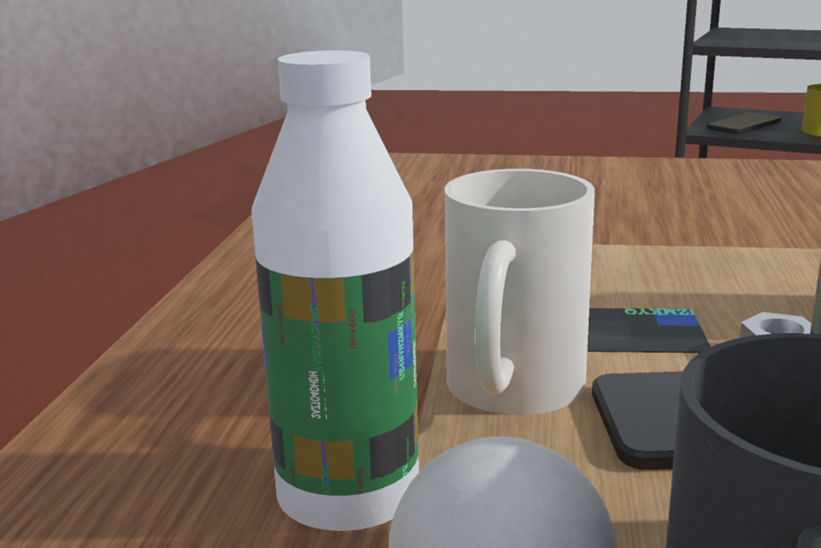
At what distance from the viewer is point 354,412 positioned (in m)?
0.330

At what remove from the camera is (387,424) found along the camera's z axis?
33.8 cm

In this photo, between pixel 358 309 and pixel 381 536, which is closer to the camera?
pixel 358 309

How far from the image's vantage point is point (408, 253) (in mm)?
328

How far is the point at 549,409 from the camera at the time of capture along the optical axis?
42.4 cm

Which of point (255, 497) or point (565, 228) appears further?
point (565, 228)

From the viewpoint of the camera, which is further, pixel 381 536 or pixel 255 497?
pixel 255 497

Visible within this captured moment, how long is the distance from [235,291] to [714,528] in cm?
38.1

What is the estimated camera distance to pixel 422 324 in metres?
0.517

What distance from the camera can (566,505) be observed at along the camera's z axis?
0.847 ft

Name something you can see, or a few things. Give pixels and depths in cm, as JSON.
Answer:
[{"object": "bottle", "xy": [336, 301], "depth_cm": 31.4}, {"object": "card", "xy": [645, 330], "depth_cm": 49.9}]

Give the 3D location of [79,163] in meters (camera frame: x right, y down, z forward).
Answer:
(-1.110, -0.371, 3.193)

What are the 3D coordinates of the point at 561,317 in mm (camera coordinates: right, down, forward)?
(65, 19, 410)

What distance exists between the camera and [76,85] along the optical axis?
313.6cm

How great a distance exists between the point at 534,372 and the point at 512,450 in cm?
14.7

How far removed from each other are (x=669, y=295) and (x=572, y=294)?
155mm

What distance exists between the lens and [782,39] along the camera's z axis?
66.18 inches

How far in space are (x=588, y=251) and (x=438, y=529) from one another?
188 mm
